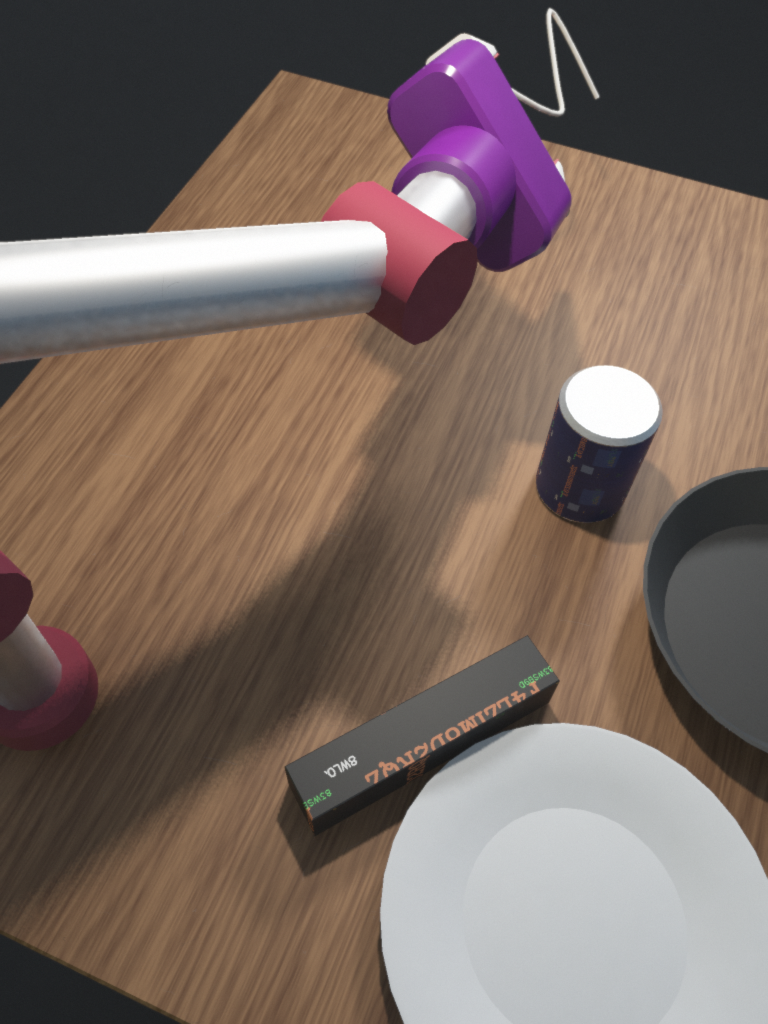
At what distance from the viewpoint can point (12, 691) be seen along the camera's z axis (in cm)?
56.0

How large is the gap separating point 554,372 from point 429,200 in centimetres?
34.4

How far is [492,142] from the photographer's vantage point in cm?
53.3

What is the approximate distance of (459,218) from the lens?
497mm

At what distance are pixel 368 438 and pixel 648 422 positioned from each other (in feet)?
0.770

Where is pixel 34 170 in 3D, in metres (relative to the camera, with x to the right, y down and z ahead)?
(-0.818, -0.799, 2.103)

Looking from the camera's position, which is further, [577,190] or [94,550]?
[577,190]

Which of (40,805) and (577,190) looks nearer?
(40,805)

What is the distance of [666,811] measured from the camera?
58.5cm

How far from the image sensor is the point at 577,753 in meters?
0.600

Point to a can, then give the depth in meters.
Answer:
(597,442), 0.627 meters

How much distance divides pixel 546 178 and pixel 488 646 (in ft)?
1.063

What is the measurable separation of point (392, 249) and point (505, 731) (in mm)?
326

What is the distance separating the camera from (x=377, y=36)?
8.002 ft

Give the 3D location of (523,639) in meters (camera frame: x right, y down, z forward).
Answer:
(0.095, 0.087, 0.614)

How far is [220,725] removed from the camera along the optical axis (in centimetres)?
62.1

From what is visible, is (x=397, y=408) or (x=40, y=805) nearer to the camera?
(x=40, y=805)

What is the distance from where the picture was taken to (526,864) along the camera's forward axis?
573 mm
